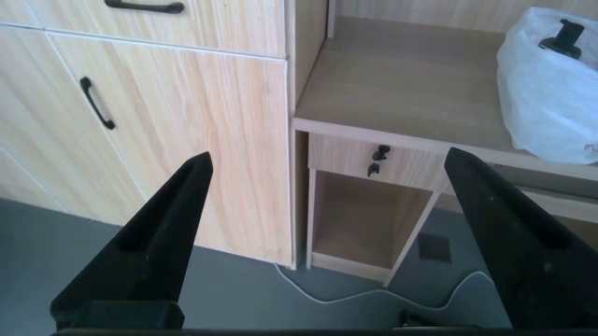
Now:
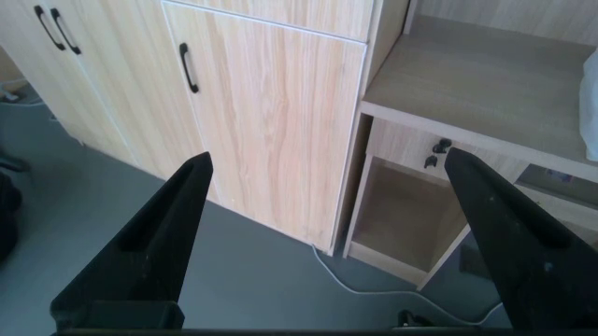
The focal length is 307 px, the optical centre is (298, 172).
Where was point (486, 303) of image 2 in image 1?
[449, 286]
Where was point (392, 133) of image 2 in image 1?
[331, 146]
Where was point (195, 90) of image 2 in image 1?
[111, 126]
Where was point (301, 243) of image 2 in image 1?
[262, 262]
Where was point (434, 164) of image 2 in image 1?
[377, 171]
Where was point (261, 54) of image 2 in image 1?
[175, 81]
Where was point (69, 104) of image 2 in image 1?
out of view
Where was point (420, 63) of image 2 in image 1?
[347, 69]
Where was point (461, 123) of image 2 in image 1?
[395, 128]
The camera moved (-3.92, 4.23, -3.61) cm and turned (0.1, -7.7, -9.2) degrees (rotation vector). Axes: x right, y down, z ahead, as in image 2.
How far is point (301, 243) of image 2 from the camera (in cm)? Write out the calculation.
In image 1: (262, 262)
Lens distortion: small
With the camera's turn undone = (262, 262) rotated by (-0.1, 7.7, 9.2) degrees = (289, 258)
Shift in y = 258 - 243 = 15 px
Pixels from centre = 258 - 172 = 86 px
Depth = (focal length * move down - pixels from centre * move ahead) / shift = (307 * 4.23 - 86 * (-3.61)) / 15 = (1298.61 - (-310.46)) / 15 = 1609.07 / 15 = 107.3 cm
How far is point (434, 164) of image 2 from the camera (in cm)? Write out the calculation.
In image 1: (377, 171)
Lens distortion: small
With the camera's turn undone = (377, 171) rotated by (-0.1, 7.7, 9.2) degrees = (422, 188)
Shift in y = 188 - 164 = 24 px
Pixels from centre = 188 - 172 = 16 px
Depth = (focal length * move down - pixels from centre * move ahead) / shift = (307 * 4.23 - 16 * (-3.61)) / 24 = (1298.61 - (-57.76)) / 24 = 1356.37 / 24 = 56.5 cm
